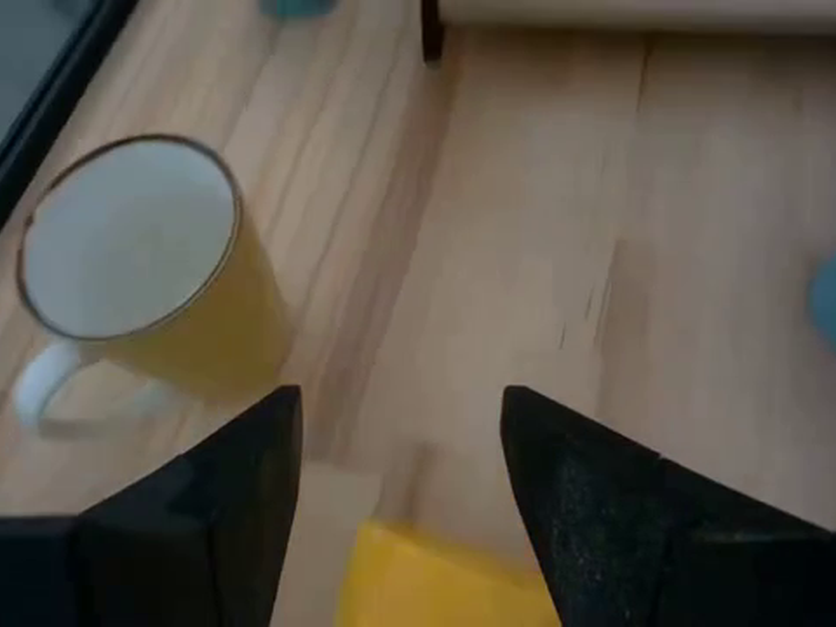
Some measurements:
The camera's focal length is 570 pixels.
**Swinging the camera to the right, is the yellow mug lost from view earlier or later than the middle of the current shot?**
Earlier

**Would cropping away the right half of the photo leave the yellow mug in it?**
Yes

